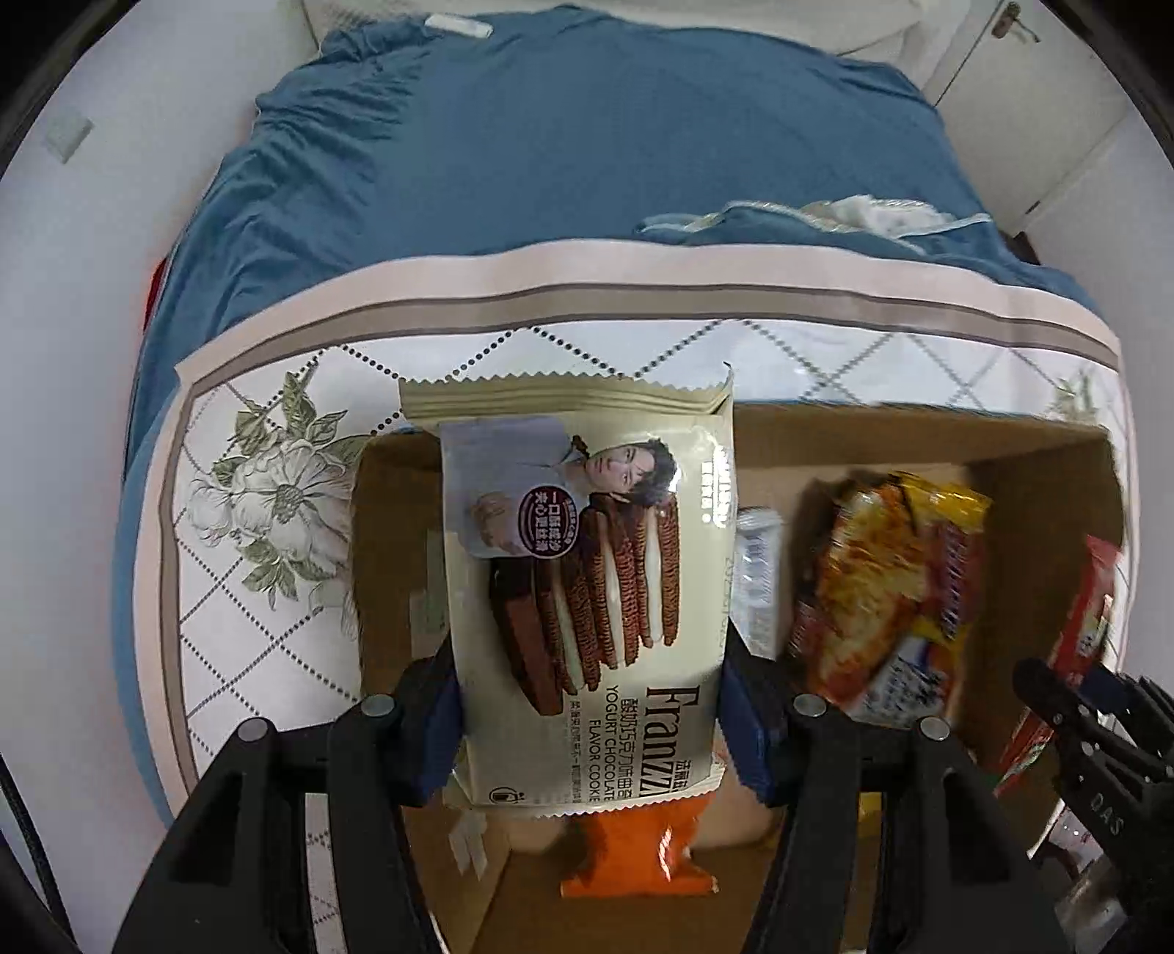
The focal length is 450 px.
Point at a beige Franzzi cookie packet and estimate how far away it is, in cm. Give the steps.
Position in the image: (593, 501)
Edges: (448, 600), (729, 586)
Apparent size = sqrt((729 - 448)^2 + (600 - 586)^2) = 281 px
Physical size: about 6.2 cm
Distance = focal length * physical size / apparent size = 450 * 6.2 / 281 = 9.9 cm
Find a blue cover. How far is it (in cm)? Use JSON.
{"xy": [572, 124], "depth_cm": 46.0}
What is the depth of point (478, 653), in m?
0.093
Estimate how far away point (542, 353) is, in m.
0.193
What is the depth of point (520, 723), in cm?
9.4
